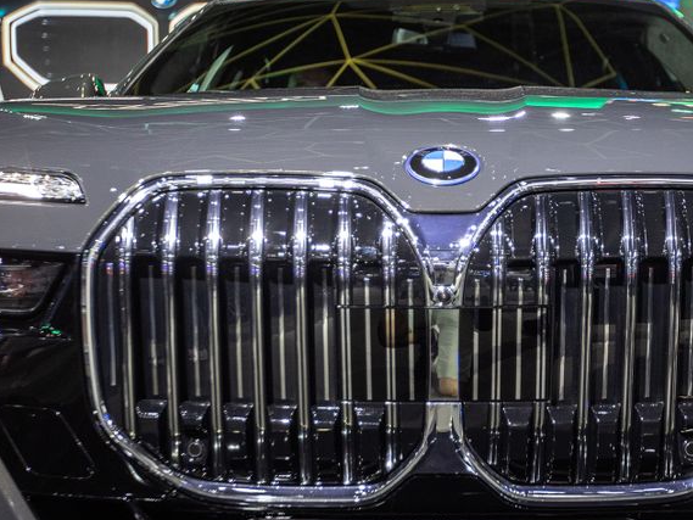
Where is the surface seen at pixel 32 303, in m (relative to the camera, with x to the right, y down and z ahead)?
(-0.48, 0.07, 1.91)

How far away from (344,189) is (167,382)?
40 centimetres

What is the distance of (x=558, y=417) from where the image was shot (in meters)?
1.81

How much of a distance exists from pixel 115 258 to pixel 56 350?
16cm

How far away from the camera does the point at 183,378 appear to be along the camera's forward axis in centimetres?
187

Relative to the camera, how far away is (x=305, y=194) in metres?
1.87

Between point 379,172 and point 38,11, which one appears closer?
point 379,172

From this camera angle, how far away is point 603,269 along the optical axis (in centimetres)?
181

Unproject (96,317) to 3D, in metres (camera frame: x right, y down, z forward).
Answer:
(-0.37, 0.09, 1.87)

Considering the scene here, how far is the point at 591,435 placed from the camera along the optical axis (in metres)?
1.81

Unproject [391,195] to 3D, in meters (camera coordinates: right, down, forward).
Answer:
(0.07, -0.10, 1.85)

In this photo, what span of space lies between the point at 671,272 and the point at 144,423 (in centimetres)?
82

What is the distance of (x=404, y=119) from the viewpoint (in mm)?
2010

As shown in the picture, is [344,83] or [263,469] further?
[344,83]

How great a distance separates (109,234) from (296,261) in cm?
29

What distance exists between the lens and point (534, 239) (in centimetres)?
182

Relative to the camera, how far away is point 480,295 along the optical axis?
1799 mm

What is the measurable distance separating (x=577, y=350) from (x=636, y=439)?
0.53 feet

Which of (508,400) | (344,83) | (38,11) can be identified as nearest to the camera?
(508,400)

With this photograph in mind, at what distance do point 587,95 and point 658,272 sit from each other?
0.64 m

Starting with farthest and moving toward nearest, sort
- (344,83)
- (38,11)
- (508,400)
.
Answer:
(38,11)
(344,83)
(508,400)

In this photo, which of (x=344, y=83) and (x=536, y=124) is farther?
(x=344, y=83)

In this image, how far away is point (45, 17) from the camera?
22.8 ft
